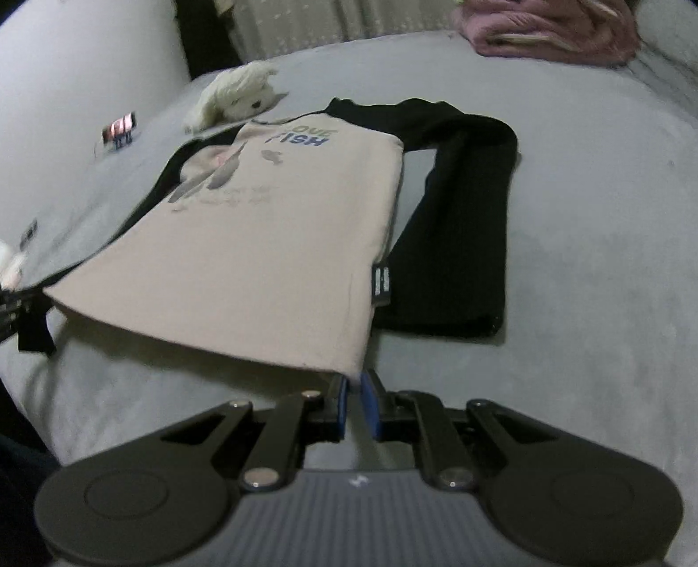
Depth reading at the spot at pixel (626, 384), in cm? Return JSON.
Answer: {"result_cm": 13}
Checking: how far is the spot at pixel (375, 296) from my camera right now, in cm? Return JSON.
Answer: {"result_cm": 20}
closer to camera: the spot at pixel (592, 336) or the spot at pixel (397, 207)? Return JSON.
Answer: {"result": "spot at pixel (592, 336)"}
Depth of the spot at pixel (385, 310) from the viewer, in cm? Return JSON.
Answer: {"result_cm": 20}
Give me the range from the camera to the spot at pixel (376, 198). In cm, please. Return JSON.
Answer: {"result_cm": 28}
